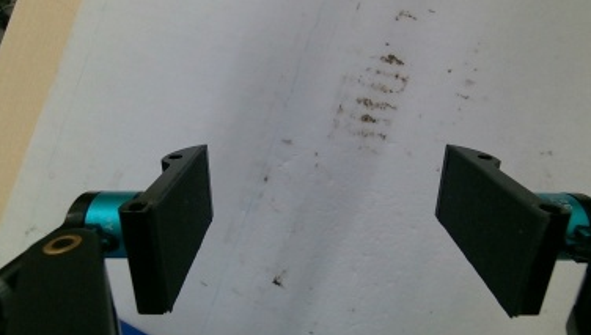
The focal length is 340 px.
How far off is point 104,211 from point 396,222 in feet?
0.646

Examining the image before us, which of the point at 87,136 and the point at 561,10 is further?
the point at 87,136

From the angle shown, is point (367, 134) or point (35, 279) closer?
point (35, 279)

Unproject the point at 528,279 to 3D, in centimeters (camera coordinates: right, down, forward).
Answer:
(4.9, 2.3, 7.2)

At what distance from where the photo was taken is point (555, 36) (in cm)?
22.3

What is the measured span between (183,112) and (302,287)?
0.160 m

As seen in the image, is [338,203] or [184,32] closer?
[338,203]

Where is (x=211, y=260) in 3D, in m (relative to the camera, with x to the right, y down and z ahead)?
(-0.063, 0.070, 0.257)

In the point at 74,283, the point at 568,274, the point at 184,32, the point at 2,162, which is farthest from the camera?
the point at 2,162

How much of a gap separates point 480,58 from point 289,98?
134 mm

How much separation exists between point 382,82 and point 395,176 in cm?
6.7

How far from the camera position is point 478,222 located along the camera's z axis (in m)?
0.089

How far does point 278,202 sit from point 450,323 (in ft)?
0.463

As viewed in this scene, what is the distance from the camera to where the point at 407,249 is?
23.4 centimetres

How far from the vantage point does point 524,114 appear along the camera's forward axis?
0.225 metres

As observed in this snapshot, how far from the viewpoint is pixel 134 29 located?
27.6 centimetres

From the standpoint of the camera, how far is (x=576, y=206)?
0.257 feet

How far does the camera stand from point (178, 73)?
0.268 m

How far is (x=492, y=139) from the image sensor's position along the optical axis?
227mm

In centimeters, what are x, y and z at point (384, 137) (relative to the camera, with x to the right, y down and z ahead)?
(6.2, -2.1, 23.9)

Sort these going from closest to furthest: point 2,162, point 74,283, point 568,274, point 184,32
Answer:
point 74,283 → point 568,274 → point 184,32 → point 2,162

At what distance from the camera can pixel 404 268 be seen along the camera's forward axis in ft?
0.768

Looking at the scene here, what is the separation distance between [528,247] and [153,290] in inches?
3.17
